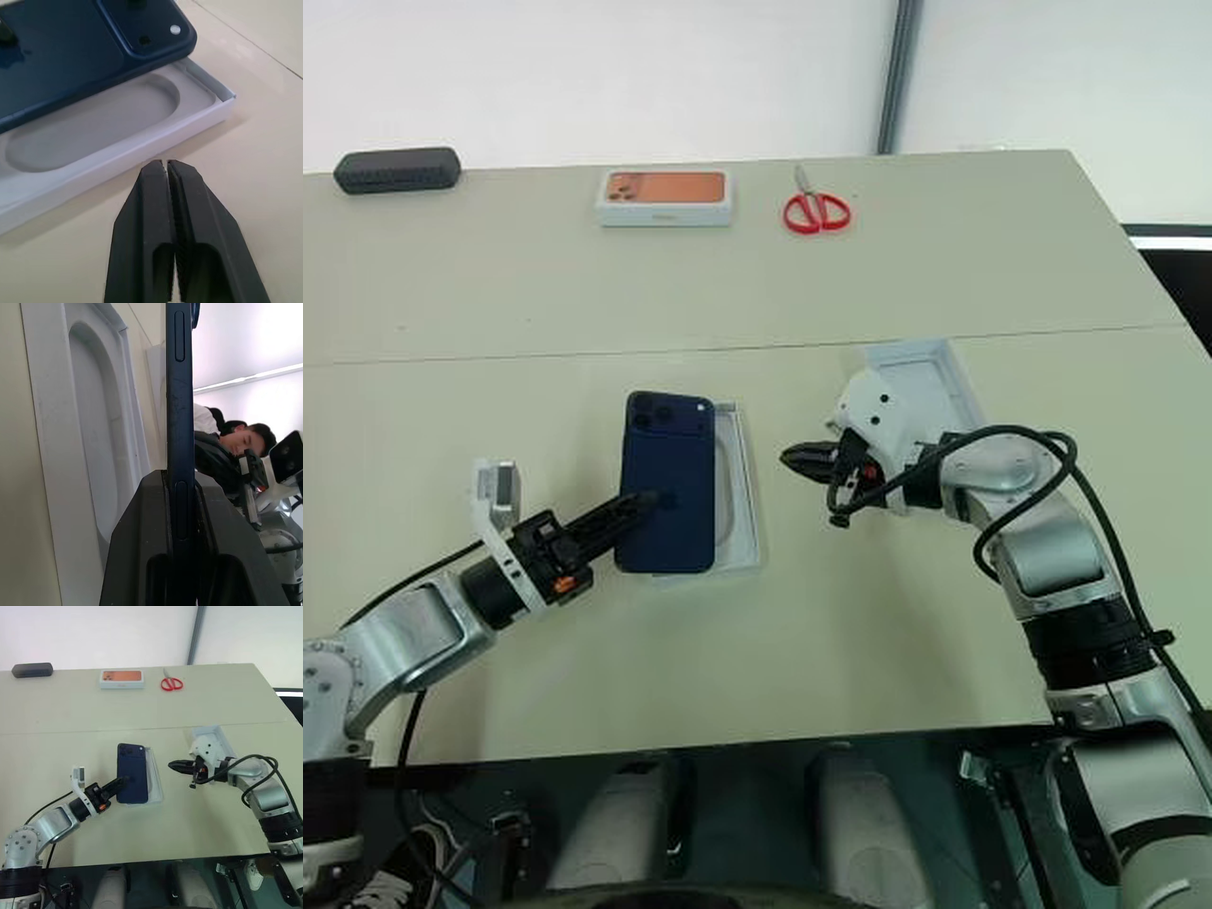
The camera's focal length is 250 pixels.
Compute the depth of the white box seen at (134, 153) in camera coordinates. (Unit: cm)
roughly 16.0 centimetres

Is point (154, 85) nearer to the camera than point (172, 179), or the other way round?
point (172, 179)

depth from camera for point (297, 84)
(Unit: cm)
roughly 24.5 centimetres

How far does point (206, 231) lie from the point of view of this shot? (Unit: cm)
roughly 6.1 centimetres

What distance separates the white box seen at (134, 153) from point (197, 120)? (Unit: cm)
roughly 5.2 centimetres

